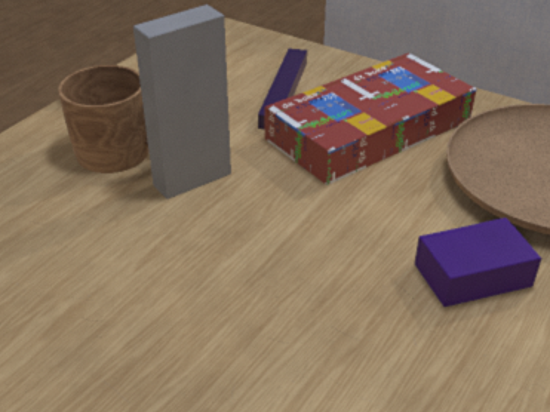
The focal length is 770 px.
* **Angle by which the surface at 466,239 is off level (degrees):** 0
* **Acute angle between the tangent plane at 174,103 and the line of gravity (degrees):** 0
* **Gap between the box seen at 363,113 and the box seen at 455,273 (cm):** 13.7
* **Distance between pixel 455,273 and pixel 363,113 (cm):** 24.0
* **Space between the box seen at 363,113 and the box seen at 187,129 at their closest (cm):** 6.5
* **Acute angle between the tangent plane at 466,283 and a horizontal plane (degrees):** 89
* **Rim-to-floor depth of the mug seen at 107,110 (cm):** 7.1
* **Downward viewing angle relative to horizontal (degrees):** 37
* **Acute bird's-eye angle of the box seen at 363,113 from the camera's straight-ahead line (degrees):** 54
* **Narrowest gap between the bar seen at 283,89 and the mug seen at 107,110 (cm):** 9.9
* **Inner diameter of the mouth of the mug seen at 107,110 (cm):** 7.9
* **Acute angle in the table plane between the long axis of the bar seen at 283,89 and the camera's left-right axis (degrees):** 77
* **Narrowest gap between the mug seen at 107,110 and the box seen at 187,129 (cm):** 1.6
